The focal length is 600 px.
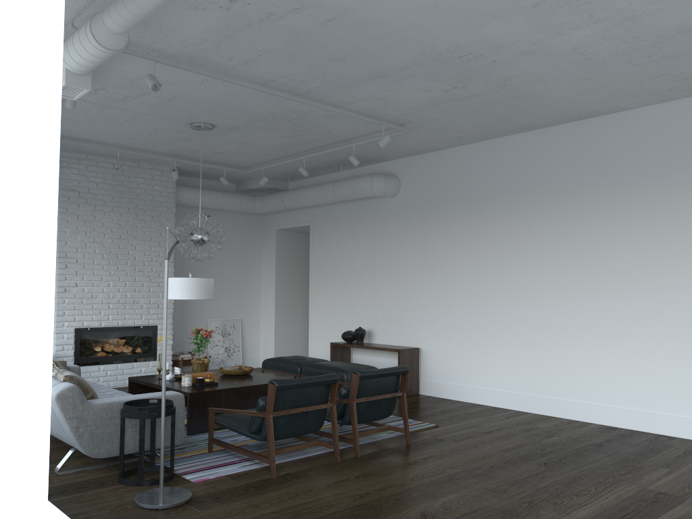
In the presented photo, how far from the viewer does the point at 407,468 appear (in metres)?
4.58

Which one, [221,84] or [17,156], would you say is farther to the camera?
[221,84]

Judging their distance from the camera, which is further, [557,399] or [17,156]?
[557,399]

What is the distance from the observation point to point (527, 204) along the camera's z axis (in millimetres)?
6924

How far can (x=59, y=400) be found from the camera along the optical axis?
4124 millimetres

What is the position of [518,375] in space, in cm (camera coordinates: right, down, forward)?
(199, 134, 691)

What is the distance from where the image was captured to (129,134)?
285 inches

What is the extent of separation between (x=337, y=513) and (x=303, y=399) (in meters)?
1.13

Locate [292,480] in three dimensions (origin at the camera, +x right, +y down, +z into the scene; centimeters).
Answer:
(-38, 157, 426)

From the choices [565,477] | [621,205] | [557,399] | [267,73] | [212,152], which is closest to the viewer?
[565,477]

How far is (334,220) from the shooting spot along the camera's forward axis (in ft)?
30.8

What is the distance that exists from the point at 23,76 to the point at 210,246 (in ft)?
14.7

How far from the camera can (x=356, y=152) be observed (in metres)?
8.05

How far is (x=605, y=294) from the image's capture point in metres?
6.22

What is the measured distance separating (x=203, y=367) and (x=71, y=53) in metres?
3.85

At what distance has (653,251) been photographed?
232 inches

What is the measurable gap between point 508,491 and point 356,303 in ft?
16.6

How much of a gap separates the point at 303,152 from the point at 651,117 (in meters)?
4.18

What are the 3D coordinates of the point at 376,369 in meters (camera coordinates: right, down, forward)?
(0.26, 0.94, 5.09)

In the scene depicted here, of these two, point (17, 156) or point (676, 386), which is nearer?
point (17, 156)

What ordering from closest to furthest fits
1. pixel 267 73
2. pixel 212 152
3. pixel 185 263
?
pixel 267 73
pixel 212 152
pixel 185 263

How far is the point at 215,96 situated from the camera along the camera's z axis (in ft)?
19.0

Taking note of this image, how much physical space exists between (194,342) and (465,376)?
3.30 m
